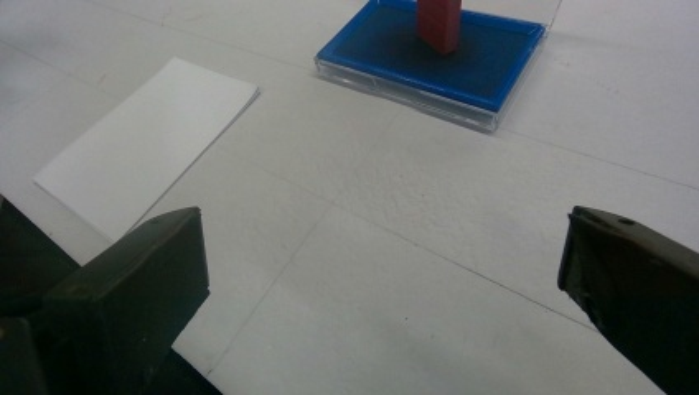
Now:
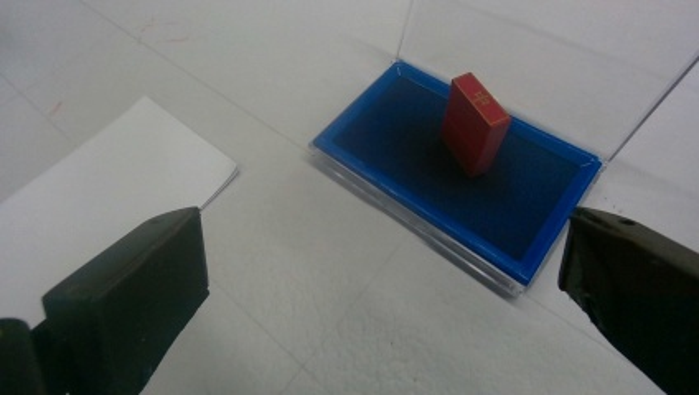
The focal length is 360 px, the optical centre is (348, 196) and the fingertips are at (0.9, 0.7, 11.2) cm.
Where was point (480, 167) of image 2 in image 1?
[449, 45]
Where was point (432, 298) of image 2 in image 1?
[428, 143]
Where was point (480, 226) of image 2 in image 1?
[456, 82]
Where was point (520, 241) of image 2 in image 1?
[489, 85]
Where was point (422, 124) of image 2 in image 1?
[402, 31]
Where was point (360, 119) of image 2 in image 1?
[352, 35]
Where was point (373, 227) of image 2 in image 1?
[374, 108]
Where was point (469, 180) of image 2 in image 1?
[443, 58]
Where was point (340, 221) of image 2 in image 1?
[347, 109]
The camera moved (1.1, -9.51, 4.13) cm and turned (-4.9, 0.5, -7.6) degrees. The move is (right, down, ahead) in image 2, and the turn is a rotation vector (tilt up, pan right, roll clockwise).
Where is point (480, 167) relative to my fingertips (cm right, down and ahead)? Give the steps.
Match in image 1: (449, 45)
Lens distortion: small
With the camera's turn undone = (449, 45) rotated by (4.9, -0.5, 7.6) degrees = (471, 23)
Shift in y = 23 − 167 = -144 px
Pixels from centre = 23 − 196 = -173 px
Depth = (focal length × move down − pixels from centre × move ahead) ÷ shift = (360 × (-9.51) − (-173) × 4.13) ÷ (-144) = (-3423.6 − (-714.49)) ÷ (-144) = -2709.11 ÷ (-144) = 18.8 cm
Right of the camera = (x − centre x) × depth ÷ focal length = (480 − 348) × 18.8 ÷ 360 = 6.9 cm
Down from the camera = (y − centre y) × depth ÷ focal length = (167 − 196) × 18.8 ÷ 360 = -1.5 cm
From the fingertips = (right, down, depth) − fingertips = (6.9, -1.5, 18.8) − (0.9, 0.7, 11.2) = (6.0, -2.2, 7.6) cm
Is that point where the fingertips would close? no
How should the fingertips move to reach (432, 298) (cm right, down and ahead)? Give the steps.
Match in image 1: (428, 143)
Lens distortion: small
With the camera's turn undone = (428, 143) rotated by (4.9, -0.5, 7.6) degrees = (434, 122)
Shift in y = 122 − 298 = -176 px
Pixels from centre = 122 − 196 = -74 px
Depth = (focal length × move down − pixels from centre × move ahead) ÷ shift = (360 × (-9.51) − (-74) × 4.13) ÷ (-176) = (-3423.6 − (-305.62)) ÷ (-176) = -3117.98 ÷ (-176) = 17.7 cm
Right of the camera = (x − centre x) × depth ÷ focal length = (432 − 348) × 17.7 ÷ 360 = 4.1 cm
Down from the camera = (y − centre y) × depth ÷ focal length = (298 − 196) × 17.7 ÷ 360 = 5.0 cm
From the fingertips = (right, down, depth) − fingertips = (4.1, 5.0, 17.7) − (0.9, 0.7, 11.2) = (3.2, 4.3, 6.5) cm
Is that point where the fingertips would close? no
